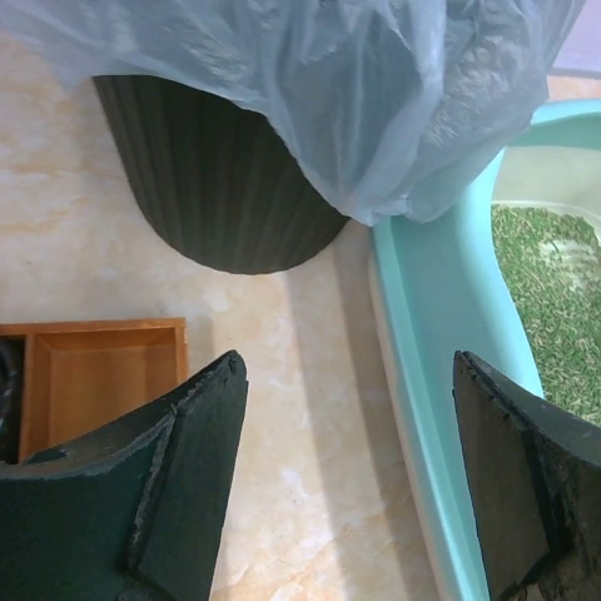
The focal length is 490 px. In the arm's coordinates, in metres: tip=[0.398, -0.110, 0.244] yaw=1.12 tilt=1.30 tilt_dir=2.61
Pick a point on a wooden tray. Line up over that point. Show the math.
Wooden tray: pixel (92, 372)
Going straight down, the gripper lands at: (268, 452)
Gap right in the image ≈ -0.123 m
Gap up in the image ≈ 0.046 m
Image right, in the arm's axes = (cos(yaw), sin(yaw)) = (cos(1.12), sin(1.12)) = (0.436, 0.900)
Image up, in the arm's axes = (-sin(yaw), cos(yaw)) = (-0.900, 0.436)
Move = gap right × image right + gap up × image up = -0.123 × (0.436, 0.900) + 0.046 × (-0.900, 0.436) = (-0.095, -0.091) m
Target = tip + move = (0.398, -0.110) + (-0.095, -0.091) = (0.303, -0.201) m
Distance to move = √((-0.095)² + (-0.091)²) = 0.132 m
Lined up already (within 0.02 m)? 0.132 ≥ 0.02, so no
